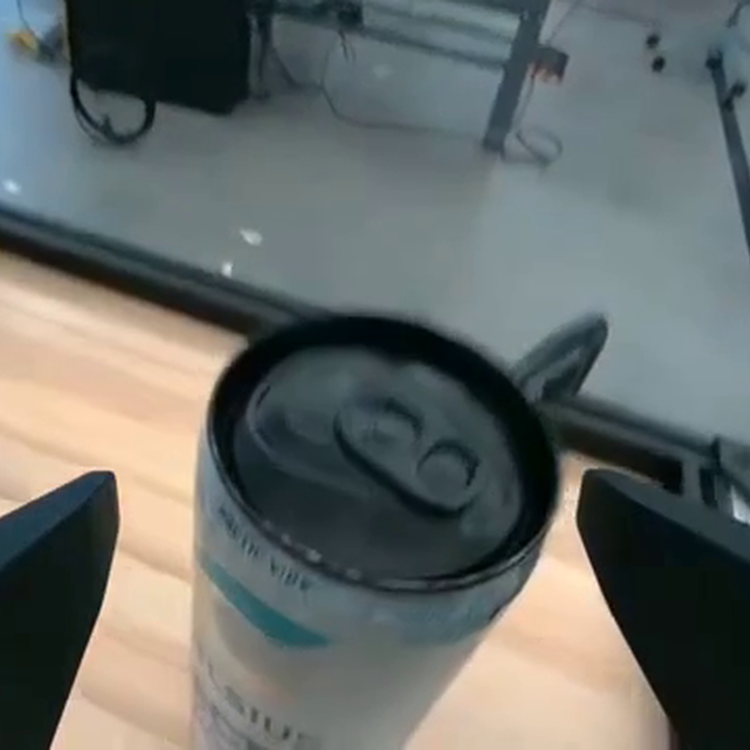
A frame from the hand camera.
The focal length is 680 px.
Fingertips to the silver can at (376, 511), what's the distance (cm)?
1.7
